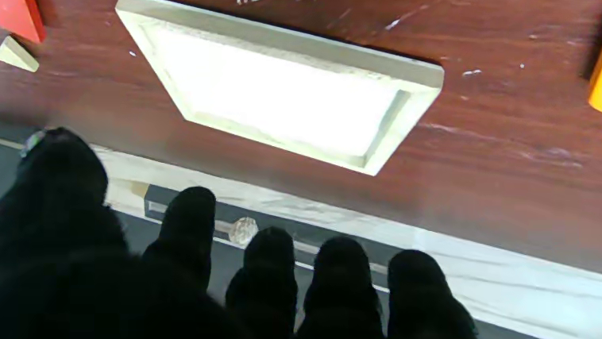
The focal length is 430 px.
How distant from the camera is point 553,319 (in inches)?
19.38

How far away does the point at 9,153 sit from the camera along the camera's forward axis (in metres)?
0.64

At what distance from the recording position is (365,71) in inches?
8.55

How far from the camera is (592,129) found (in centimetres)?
23.3

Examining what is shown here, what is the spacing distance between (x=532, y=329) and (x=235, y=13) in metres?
0.46

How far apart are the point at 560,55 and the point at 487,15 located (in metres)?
0.04

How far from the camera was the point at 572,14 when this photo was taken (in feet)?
0.54

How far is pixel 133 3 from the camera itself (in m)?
0.21

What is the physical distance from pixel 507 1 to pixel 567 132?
4.14 inches

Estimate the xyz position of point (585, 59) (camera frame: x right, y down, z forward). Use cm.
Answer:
(10.8, -4.3, 18.6)

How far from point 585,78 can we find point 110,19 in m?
0.24

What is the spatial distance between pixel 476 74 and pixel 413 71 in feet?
0.09

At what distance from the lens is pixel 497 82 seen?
8.38 inches

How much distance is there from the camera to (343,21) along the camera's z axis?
0.20 m

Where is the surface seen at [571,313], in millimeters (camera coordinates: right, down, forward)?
(260, 140, 488)

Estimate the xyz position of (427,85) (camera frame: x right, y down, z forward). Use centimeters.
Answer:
(5.8, -4.0, 21.5)

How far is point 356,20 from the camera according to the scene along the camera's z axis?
0.20 meters
